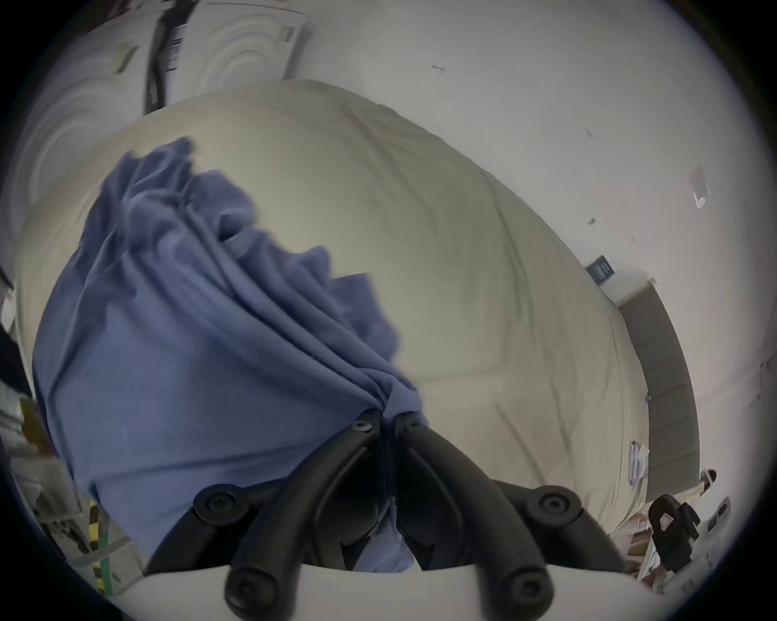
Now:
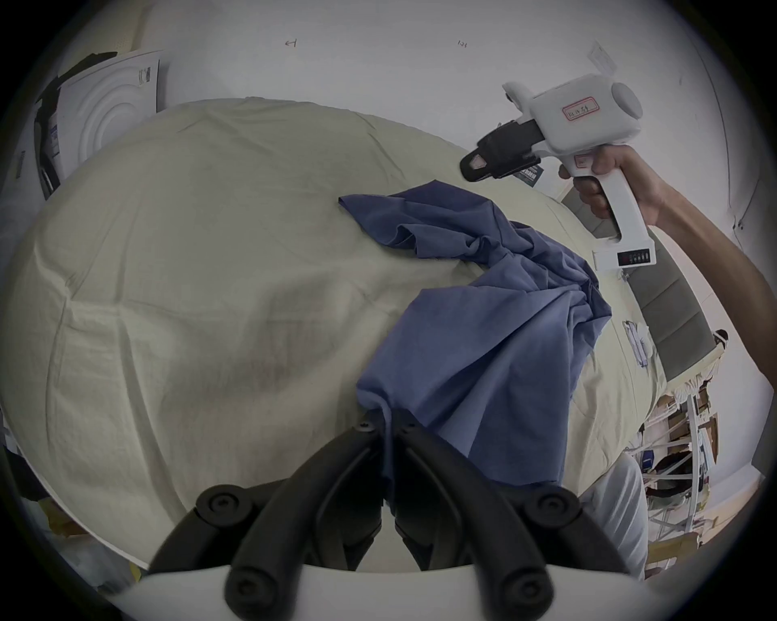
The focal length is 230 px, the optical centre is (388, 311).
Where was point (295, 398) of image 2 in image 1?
hidden
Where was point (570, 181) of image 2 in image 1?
[635, 290]
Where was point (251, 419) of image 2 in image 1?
hidden
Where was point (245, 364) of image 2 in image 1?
hidden
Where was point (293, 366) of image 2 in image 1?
hidden
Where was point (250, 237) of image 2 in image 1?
[416, 333]
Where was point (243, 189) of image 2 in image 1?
[403, 256]
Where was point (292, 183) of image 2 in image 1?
[446, 268]
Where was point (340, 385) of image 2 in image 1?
hidden
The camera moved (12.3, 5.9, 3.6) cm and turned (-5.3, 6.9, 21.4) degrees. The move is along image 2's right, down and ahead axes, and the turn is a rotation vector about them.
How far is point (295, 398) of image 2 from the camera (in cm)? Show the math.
In image 1: hidden, so can't triangulate
Depth ≈ 12.1 cm
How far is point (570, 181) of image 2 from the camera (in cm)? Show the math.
In image 1: (635, 290)
Lens distortion: too large to triangulate
Depth ≈ 94.0 cm
